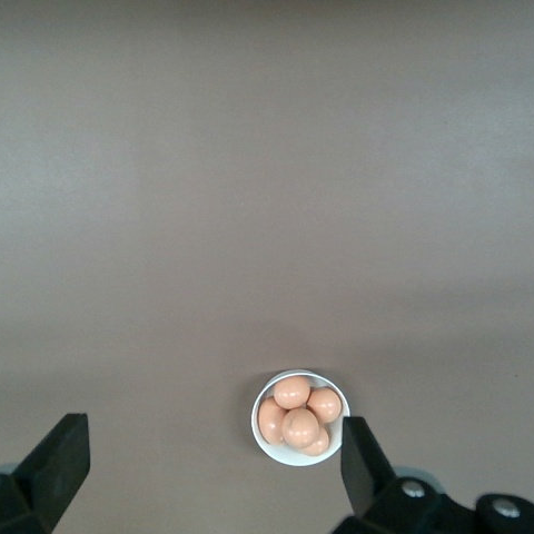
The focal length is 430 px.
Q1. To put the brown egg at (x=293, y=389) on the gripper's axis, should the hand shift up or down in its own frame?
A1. down

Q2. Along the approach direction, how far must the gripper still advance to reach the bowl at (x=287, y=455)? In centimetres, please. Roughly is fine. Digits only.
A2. 34

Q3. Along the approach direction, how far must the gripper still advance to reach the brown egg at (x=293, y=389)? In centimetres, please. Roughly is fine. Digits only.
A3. 33

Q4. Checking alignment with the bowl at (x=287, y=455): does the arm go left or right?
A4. right

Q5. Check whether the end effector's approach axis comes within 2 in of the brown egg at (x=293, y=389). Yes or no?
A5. No

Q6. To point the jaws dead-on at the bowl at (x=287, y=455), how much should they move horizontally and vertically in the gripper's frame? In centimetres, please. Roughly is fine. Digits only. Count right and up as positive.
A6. 6, -21

